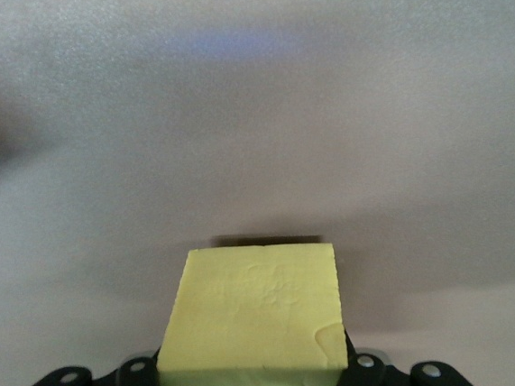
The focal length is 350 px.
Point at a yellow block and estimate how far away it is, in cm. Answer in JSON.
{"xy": [253, 342], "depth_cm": 11.4}
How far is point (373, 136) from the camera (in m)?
0.14
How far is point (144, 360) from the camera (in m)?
0.11
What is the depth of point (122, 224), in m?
0.16
